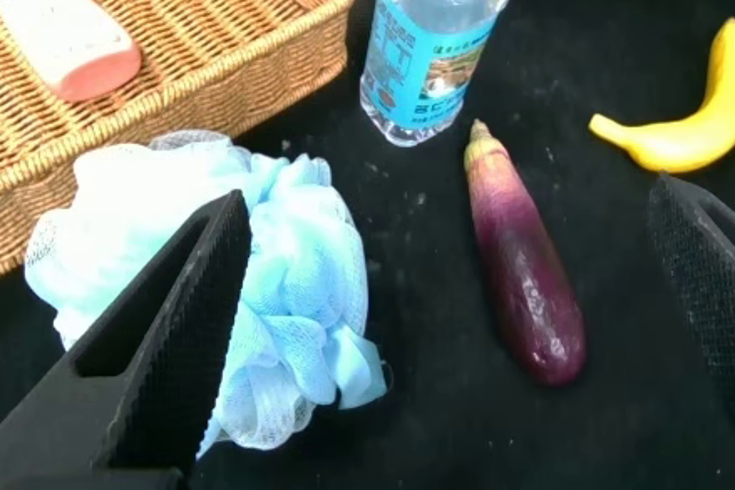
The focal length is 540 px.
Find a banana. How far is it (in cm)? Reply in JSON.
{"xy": [677, 146], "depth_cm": 36.4}
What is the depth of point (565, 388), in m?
0.299
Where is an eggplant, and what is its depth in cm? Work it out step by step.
Location: (539, 315)
Edges: (483, 262), (551, 243)
Size in the image = √((551 − 483)² + (262 − 243)²) = 71 px
Physical size ≈ 3.9 cm
Depth = focal length × physical size ÷ size in the image = 540 × 3.9 ÷ 71 = 29.7 cm
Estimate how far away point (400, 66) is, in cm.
29.6
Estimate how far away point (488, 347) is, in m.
0.303
